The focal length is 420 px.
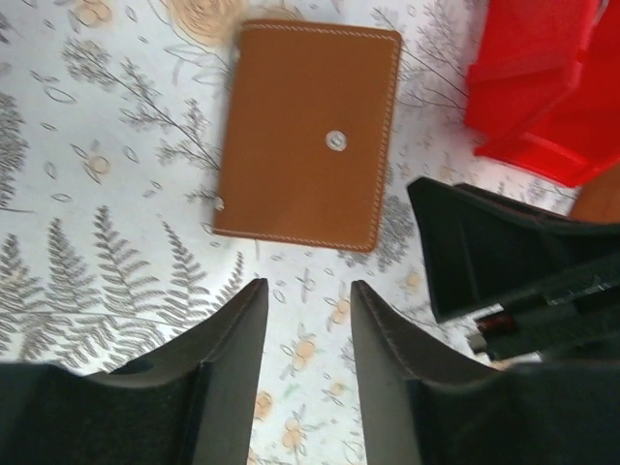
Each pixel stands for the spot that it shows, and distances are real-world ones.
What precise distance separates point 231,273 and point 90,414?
0.191 meters

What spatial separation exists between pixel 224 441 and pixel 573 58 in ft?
0.835

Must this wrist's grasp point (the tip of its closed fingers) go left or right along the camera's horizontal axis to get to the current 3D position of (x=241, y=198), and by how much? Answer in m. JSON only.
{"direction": "left", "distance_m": 0.034}

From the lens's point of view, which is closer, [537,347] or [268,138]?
[537,347]

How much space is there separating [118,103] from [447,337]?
0.278 metres

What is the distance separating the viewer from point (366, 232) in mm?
201

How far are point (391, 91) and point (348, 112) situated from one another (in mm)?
23

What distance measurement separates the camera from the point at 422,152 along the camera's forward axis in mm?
284

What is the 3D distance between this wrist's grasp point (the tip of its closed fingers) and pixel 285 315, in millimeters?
106

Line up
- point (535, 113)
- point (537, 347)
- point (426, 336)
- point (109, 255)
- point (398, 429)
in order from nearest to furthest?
1. point (398, 429)
2. point (426, 336)
3. point (537, 347)
4. point (109, 255)
5. point (535, 113)

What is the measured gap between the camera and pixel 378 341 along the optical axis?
0.295ft

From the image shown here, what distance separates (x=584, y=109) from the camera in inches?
12.75

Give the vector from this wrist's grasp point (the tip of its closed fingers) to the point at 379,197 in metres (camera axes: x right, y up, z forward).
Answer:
(0.033, 0.037, 0.051)

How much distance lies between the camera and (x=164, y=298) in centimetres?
21.3

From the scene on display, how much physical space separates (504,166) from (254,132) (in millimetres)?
221

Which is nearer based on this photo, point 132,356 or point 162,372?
point 162,372

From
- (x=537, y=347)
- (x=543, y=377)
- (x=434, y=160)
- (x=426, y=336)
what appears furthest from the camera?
(x=434, y=160)

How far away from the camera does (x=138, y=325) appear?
0.684ft

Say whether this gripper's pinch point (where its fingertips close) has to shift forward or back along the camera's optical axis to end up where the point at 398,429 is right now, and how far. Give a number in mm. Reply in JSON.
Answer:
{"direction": "back", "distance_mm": 82}

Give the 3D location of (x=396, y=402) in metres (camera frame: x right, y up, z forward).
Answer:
(0.014, -0.028, 0.068)

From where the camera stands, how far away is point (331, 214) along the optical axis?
0.664ft

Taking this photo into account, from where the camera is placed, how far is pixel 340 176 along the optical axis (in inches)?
7.89

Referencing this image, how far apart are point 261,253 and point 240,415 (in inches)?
5.61

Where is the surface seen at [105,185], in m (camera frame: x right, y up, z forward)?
(-0.094, 0.022, 0.192)

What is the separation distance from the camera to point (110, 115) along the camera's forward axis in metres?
0.189

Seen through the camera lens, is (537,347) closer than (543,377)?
No

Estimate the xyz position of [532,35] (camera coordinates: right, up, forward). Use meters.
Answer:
(0.137, 0.122, 0.254)
